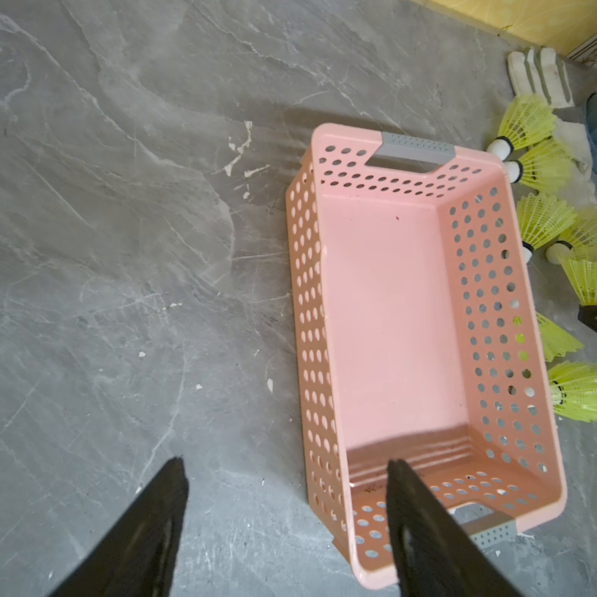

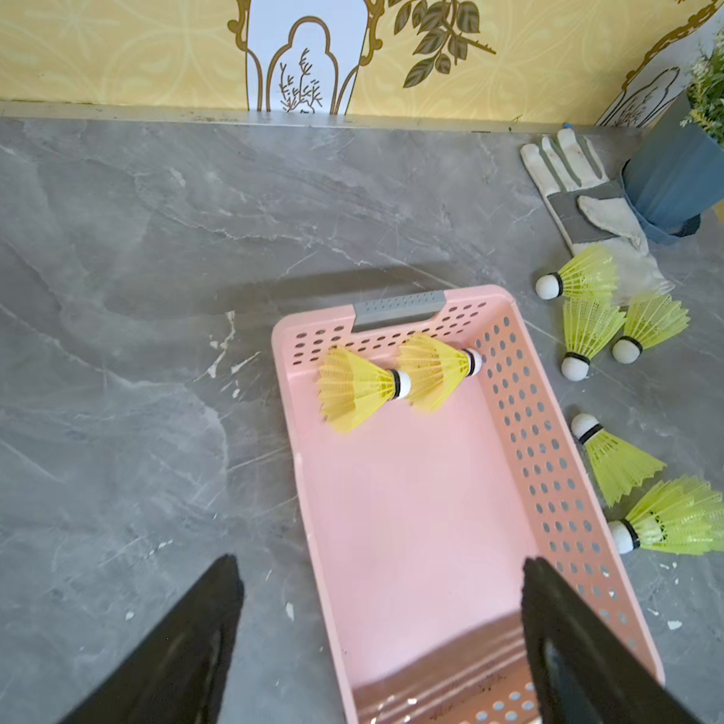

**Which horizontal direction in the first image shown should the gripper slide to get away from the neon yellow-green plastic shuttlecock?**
left

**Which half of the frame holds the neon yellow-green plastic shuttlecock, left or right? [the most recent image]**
right

